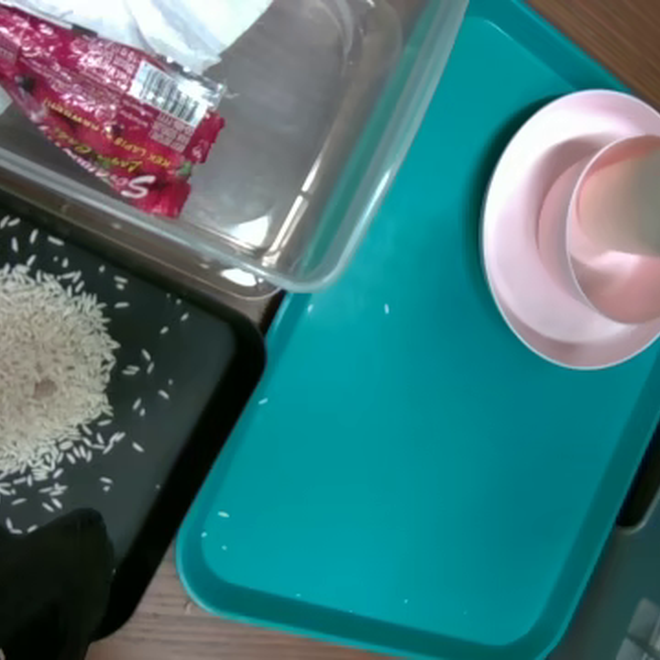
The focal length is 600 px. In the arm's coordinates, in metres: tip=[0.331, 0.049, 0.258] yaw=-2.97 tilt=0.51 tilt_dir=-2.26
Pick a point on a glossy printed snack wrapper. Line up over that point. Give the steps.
Glossy printed snack wrapper: at (125, 112)
Where the gripper would land: (214, 333)
Gap right in the image ≈ -0.040 m
Gap up in the image ≈ 0.109 m
Image right, in the arm's axes = (cos(yaw), sin(yaw)) = (cos(-2.97), sin(-2.97)) = (-0.985, -0.171)
Image up, in the arm's axes = (-sin(yaw), cos(yaw)) = (0.171, -0.985)
Move = gap right * image right + gap up * image up = -0.040 * (-0.985, -0.171) + 0.109 * (0.171, -0.985) = (0.058, -0.101) m
Target = tip + move = (0.331, 0.049) + (0.058, -0.101) = (0.389, -0.052) m
Length of the move = sqrt(0.058^2 + (-0.101)^2) = 0.116 m
Lined up already (within 0.02 m)? 0.116 >= 0.02, so no
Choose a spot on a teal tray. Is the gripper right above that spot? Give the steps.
Teal tray: at (402, 516)
Where the gripper would land: (214, 333)
Gap right in the image ≈ 0.118 m
Gap up in the image ≈ -0.129 m
Image right, in the arm's axes = (cos(yaw), sin(yaw)) = (cos(-2.97), sin(-2.97)) = (-0.985, -0.171)
Image up, in the arm's axes = (-sin(yaw), cos(yaw)) = (0.171, -0.985)
Move = gap right * image right + gap up * image up = 0.118 * (-0.985, -0.171) + (-0.129) * (0.171, -0.985) = (-0.138, 0.107) m
Target = tip + move = (0.331, 0.049) + (-0.138, 0.107) = (0.193, 0.156) m
Length of the move = sqrt((-0.138)^2 + 0.107^2) = 0.175 m
Lined up (within 0.02 m)? 0.175 >= 0.02, so no
